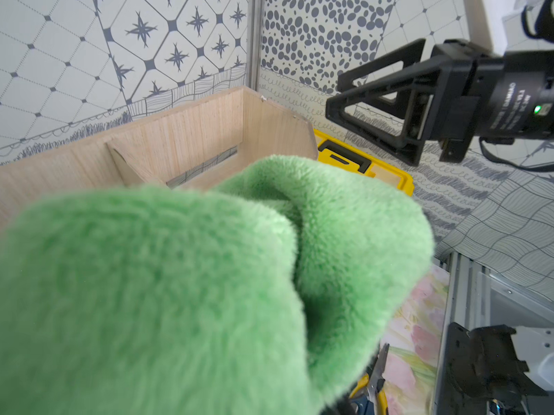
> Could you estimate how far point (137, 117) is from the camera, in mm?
501mm
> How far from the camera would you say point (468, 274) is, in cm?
61.7cm
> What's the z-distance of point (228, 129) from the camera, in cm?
35.8cm
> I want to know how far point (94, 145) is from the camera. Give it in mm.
229mm
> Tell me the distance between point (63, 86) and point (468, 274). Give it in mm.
951mm
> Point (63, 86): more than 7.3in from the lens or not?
yep
